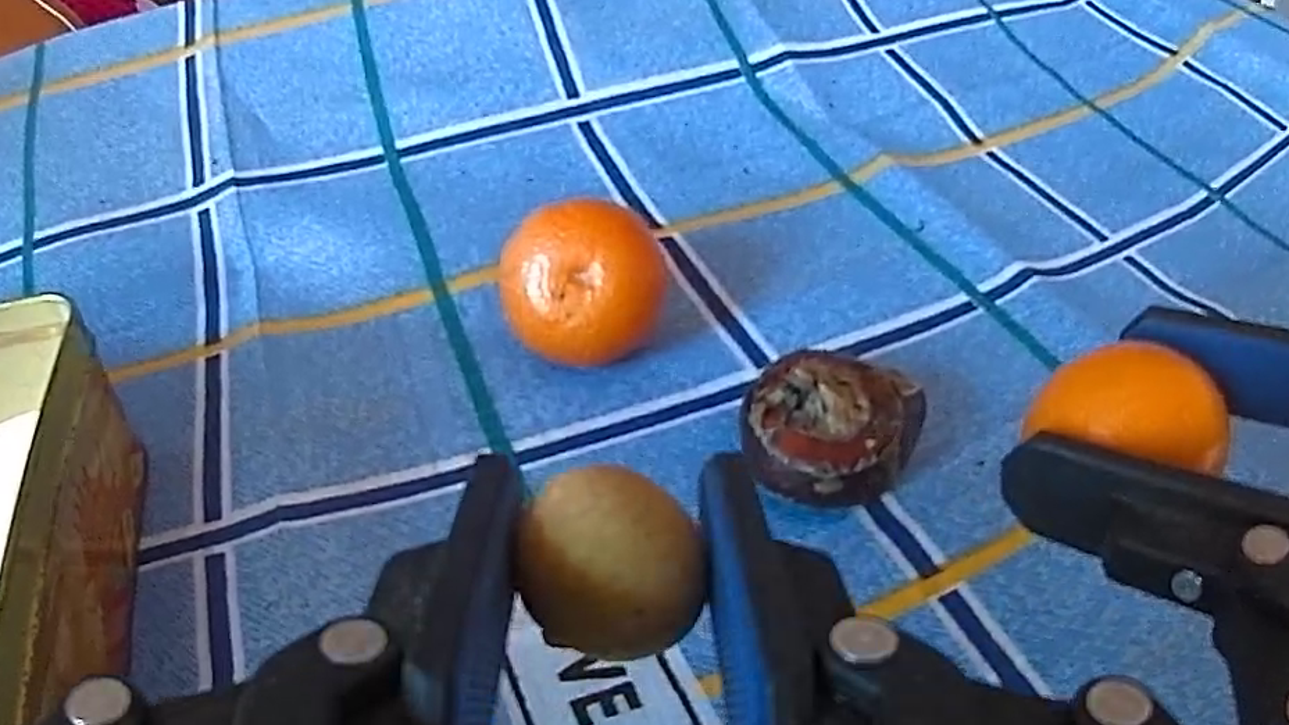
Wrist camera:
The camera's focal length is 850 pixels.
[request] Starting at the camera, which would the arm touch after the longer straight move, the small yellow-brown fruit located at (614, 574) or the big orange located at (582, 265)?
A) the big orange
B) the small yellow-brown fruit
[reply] A
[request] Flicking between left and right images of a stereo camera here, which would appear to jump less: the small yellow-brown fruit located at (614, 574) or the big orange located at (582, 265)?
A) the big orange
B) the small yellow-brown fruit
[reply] A
